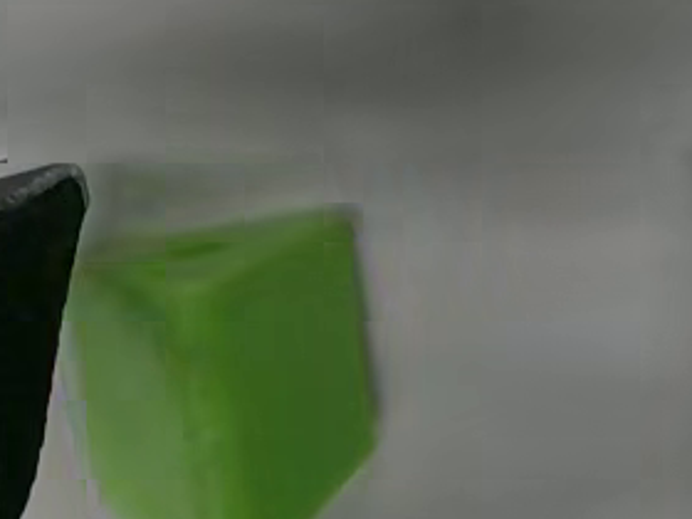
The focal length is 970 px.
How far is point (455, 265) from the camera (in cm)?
11.2
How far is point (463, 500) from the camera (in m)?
0.112
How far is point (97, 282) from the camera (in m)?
0.102
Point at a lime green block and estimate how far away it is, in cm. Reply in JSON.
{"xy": [216, 359], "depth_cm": 9.2}
